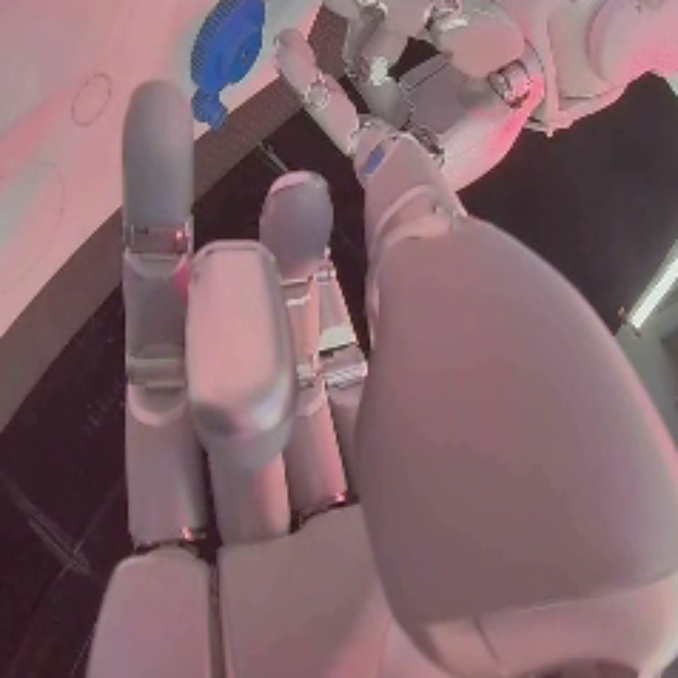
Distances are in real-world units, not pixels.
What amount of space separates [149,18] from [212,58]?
0.053 meters

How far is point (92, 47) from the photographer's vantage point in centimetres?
13.3

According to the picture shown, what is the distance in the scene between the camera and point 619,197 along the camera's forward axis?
83.2cm

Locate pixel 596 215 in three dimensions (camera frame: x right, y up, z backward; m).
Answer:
(0.703, 0.260, -0.863)

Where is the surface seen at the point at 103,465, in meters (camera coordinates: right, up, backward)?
(-0.465, -0.207, -0.688)

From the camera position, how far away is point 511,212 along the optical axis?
0.906 meters

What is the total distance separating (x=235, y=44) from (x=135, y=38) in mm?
70

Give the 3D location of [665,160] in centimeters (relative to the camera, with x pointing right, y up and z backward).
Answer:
(91.7, 38.6, -76.6)

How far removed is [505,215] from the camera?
91.1cm

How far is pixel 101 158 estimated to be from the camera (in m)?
0.190

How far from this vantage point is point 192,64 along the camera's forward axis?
0.677 ft

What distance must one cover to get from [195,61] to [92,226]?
0.107m

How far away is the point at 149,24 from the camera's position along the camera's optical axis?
0.511 ft

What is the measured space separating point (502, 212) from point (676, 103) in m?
0.604

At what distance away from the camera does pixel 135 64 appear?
16.7cm

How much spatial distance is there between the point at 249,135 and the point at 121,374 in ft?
1.780

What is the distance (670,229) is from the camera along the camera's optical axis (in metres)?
0.830
